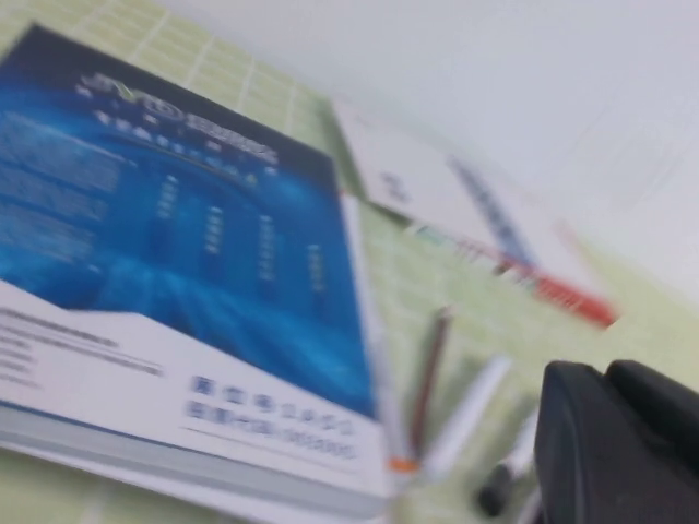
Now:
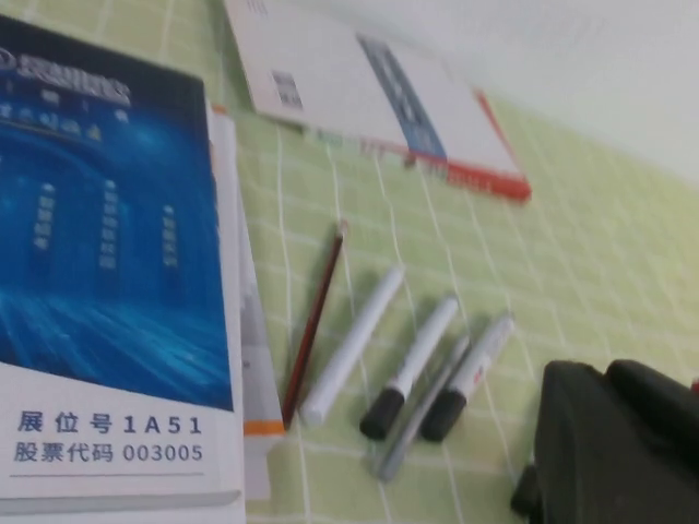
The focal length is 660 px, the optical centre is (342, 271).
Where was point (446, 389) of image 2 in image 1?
hidden
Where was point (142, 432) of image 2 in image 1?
[299, 421]
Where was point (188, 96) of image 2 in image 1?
[323, 168]
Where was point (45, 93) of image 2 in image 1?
[209, 143]
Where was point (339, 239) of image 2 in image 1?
[443, 321]
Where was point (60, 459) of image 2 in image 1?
[226, 424]
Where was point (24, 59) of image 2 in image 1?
[191, 116]
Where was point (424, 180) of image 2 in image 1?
[512, 290]
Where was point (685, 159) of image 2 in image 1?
out of view
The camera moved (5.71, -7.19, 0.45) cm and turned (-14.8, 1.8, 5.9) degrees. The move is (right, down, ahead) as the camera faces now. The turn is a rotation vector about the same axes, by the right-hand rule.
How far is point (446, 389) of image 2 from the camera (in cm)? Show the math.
In image 1: hidden, so can't triangulate
Estimated depth: about 40.7 cm
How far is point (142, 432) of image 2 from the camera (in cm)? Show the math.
In image 1: (299, 421)
Lens distortion: small
With the camera's turn undone = (299, 421) rotated by (14.8, -1.8, -5.9) degrees = (286, 253)
Disparity in y = 253 - 432 = -179 px
Pixels from centre = 253 - 271 = -18 px
Depth = (focal length * move down - pixels from centre * move ahead) / disparity = (660 * (-7.19) - (-18) * 0.45) / (-179) = (-4745.4 - (-8.1)) / (-179) = -4737.3 / (-179) = 26.5 cm
